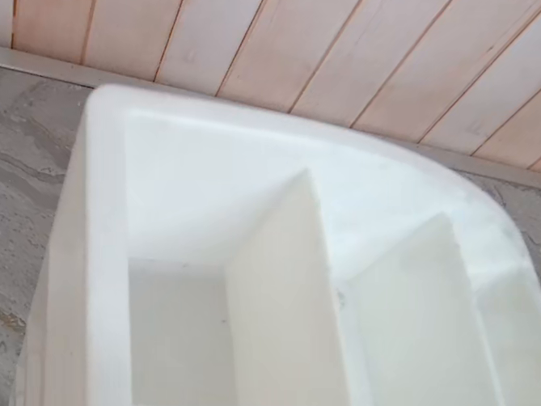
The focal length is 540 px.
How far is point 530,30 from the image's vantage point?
0.553 meters

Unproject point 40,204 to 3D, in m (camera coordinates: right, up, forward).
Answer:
(-0.173, 0.001, 0.390)

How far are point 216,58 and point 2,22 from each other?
0.633 ft

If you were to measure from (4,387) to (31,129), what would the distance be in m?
0.201

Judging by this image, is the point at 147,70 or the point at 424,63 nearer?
the point at 147,70

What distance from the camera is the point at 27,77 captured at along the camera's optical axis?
1.455 ft

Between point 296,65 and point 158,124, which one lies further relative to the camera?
point 296,65

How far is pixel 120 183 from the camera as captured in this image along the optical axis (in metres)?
0.123

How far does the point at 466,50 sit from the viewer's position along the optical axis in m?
0.558

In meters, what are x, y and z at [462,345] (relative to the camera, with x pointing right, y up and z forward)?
(0.059, -0.045, 0.195)

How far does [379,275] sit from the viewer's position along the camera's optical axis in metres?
0.219

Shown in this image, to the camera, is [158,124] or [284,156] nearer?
[158,124]

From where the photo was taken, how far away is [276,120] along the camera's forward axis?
6.71 inches

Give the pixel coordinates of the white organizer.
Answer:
(318, 379)

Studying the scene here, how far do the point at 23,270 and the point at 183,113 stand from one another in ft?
0.864

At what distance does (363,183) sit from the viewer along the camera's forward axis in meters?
0.192

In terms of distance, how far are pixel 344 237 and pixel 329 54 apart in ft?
1.173

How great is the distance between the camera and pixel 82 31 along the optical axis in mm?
478
